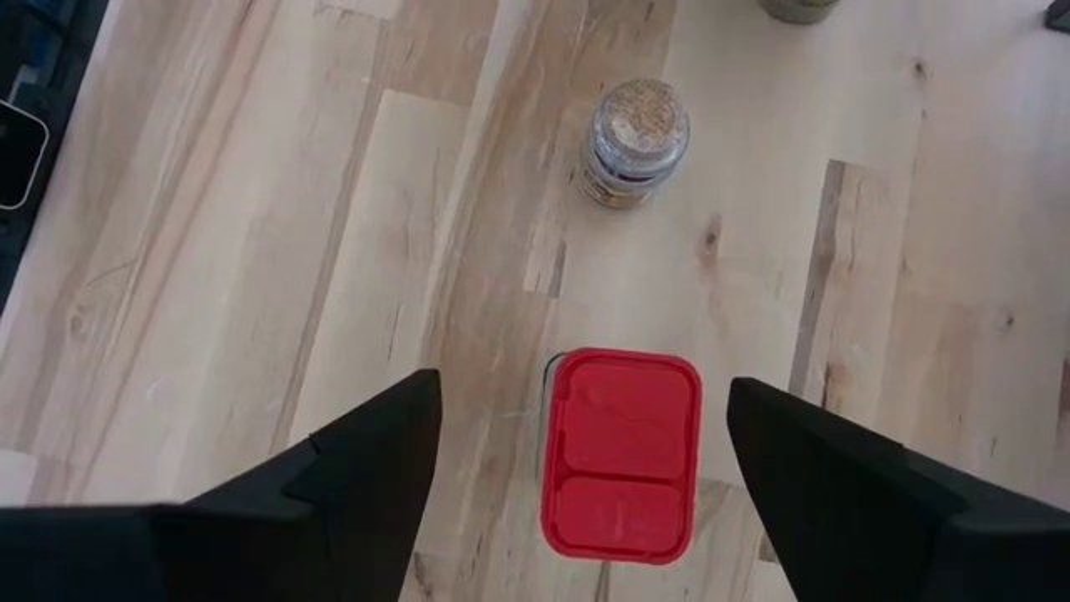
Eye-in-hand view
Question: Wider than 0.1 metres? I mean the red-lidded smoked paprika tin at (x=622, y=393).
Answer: no

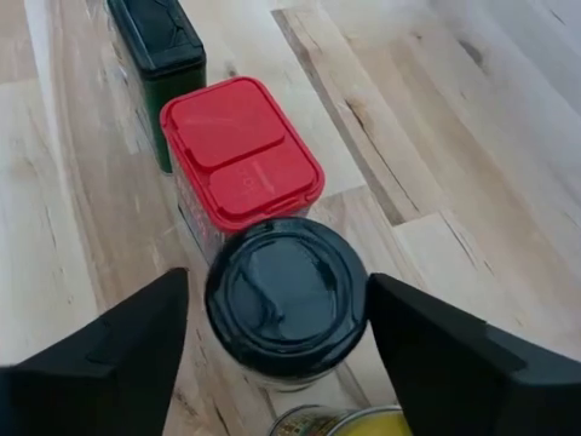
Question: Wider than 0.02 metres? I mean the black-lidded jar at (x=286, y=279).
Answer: yes

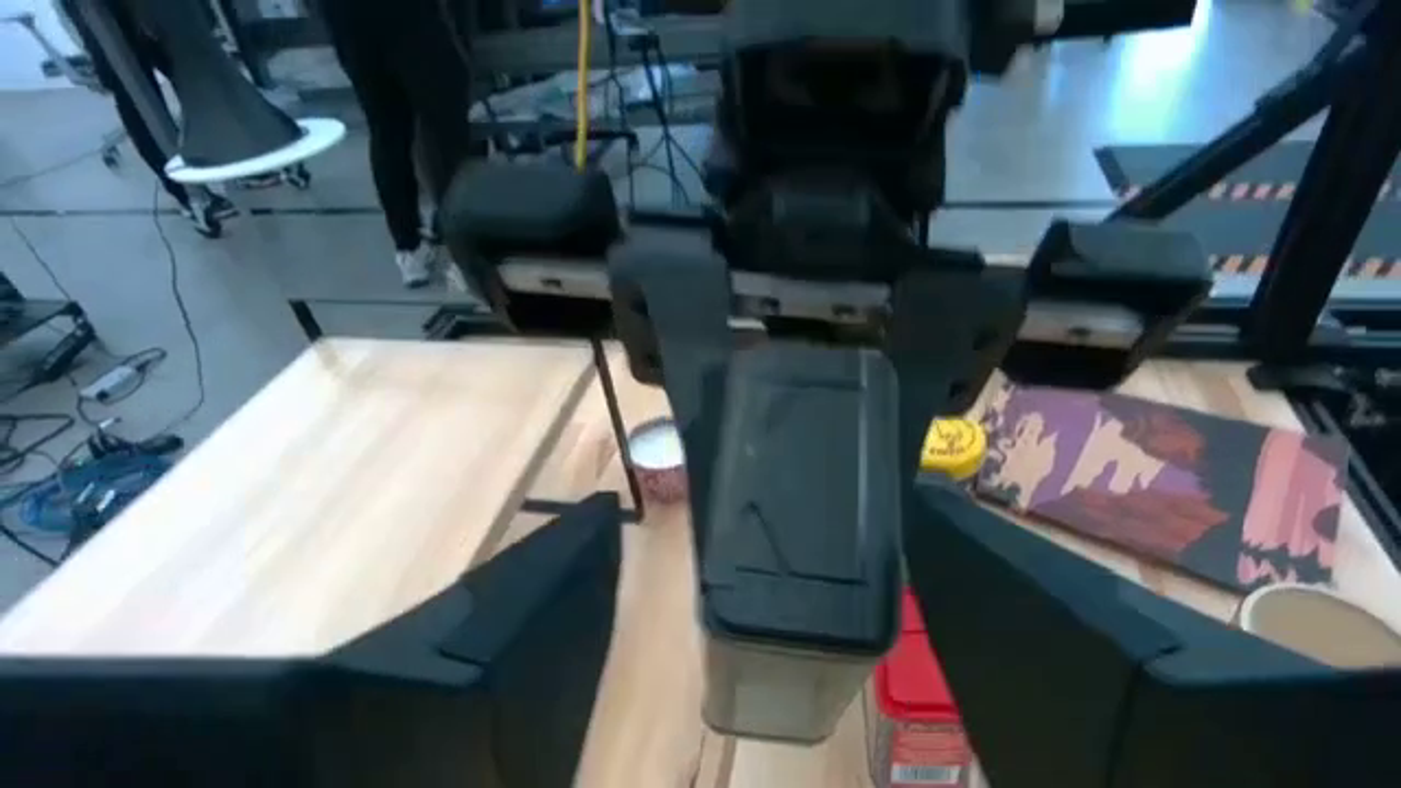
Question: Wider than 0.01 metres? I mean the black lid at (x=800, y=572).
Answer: yes

